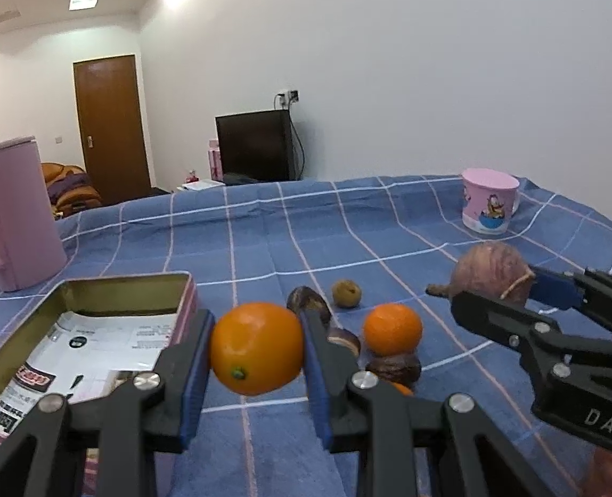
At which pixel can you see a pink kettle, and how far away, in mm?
(3,213), 295 mm

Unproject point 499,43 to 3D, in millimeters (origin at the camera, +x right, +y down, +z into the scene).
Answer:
(722, -696, 834)

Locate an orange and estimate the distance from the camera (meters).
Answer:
(256, 348), 0.094 meters

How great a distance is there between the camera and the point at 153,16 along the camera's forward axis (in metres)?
2.84

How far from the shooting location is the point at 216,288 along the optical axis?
0.35m

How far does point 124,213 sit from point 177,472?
442 mm

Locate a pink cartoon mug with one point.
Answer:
(488,203)

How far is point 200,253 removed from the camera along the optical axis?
0.44 meters

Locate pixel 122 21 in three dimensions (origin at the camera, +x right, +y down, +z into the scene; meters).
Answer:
(-2.388, -3.138, 3.119)

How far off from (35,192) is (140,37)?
14.743 ft

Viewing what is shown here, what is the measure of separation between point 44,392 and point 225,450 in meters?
0.16

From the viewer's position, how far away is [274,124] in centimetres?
171.2

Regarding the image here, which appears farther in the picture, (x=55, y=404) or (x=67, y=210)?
(x=67, y=210)

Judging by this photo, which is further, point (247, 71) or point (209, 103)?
point (209, 103)

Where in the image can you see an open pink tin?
[180,299]

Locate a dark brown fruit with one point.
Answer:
[393, 366]

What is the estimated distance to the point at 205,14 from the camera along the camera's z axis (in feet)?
6.83

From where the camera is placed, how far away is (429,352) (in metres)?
0.24

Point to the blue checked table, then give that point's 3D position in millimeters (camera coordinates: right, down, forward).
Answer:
[372,213], at (108, -55, 518)

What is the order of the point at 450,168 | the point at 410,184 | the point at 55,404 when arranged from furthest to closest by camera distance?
the point at 450,168 > the point at 410,184 > the point at 55,404

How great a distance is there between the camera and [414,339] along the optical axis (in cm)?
23.0

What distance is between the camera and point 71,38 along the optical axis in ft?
8.95

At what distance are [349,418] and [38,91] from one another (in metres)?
4.63
